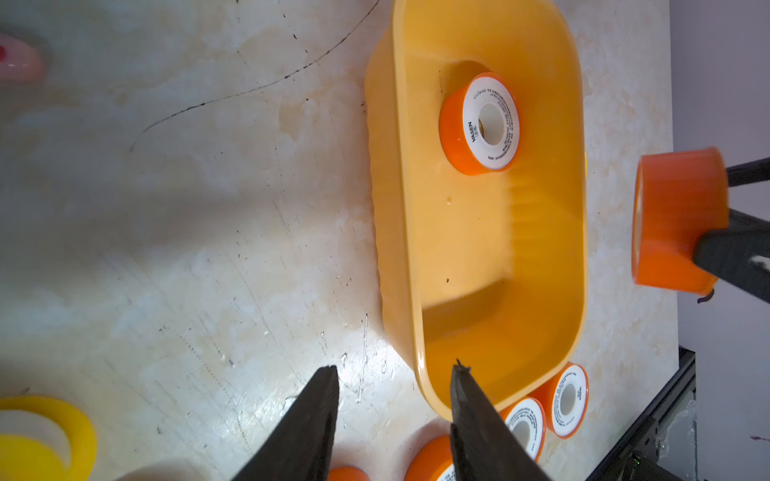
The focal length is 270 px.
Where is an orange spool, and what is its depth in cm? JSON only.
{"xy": [680, 204], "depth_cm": 12.2}
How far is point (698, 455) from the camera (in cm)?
53.8
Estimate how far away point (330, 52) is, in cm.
17.1
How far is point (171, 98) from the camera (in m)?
0.133
